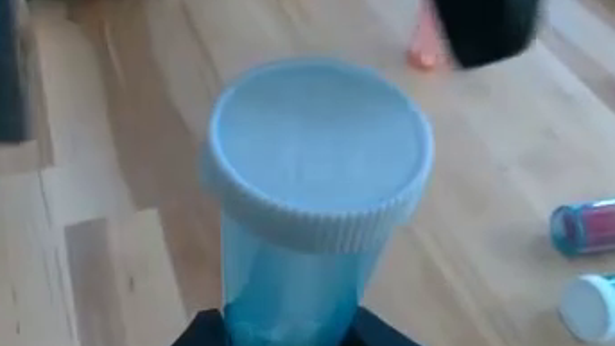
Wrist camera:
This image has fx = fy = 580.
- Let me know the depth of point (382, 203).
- The estimated depth of point (382, 203) from the camera is 2.5 in.
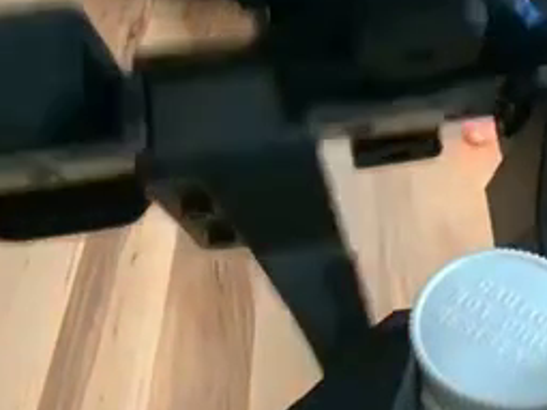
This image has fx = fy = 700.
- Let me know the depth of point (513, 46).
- The estimated depth of point (513, 46) from the camera is 5.6 in.
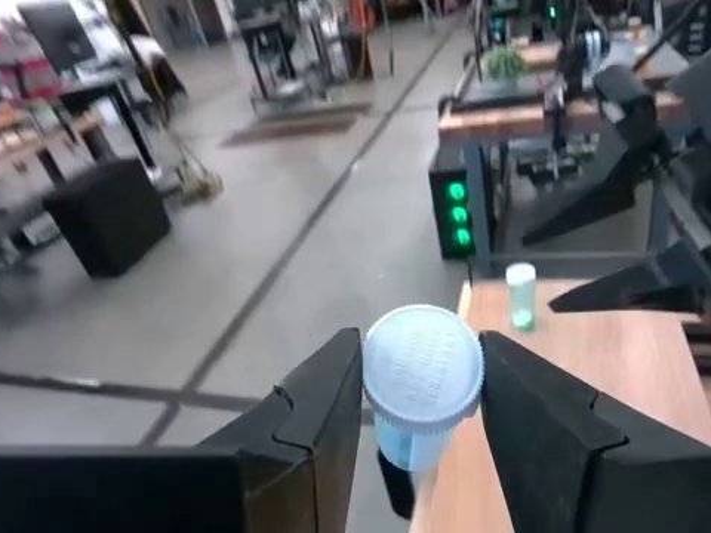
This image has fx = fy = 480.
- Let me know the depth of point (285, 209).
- The estimated depth of point (285, 209) from the camera is 127.4 in.
